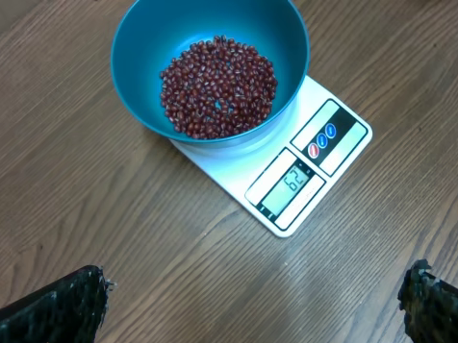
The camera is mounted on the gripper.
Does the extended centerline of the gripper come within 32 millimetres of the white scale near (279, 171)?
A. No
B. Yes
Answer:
A
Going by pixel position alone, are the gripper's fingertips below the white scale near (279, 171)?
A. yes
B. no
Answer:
A
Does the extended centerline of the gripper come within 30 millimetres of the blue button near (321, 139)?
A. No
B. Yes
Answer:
A
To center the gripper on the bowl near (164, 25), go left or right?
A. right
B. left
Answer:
B
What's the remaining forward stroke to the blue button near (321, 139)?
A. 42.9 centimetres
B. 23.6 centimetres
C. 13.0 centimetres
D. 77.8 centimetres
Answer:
B
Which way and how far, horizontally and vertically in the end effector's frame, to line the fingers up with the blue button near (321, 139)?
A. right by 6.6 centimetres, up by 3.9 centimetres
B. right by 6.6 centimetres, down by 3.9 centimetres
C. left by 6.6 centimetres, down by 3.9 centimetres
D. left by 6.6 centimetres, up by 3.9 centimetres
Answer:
B
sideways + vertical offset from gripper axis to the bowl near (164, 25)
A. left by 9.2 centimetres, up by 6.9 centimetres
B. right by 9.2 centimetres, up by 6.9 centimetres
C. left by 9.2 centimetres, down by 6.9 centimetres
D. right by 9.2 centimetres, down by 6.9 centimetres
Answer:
A
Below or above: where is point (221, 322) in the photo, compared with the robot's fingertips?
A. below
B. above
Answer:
A
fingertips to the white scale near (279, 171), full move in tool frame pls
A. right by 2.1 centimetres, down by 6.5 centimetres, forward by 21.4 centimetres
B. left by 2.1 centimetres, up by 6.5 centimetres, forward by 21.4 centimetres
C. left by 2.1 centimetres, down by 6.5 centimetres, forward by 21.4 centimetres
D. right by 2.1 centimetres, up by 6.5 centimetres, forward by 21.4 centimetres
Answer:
A
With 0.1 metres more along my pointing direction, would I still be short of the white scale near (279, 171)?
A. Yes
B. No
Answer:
A
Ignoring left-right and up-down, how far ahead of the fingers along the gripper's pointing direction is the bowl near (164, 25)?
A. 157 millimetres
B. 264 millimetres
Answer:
B
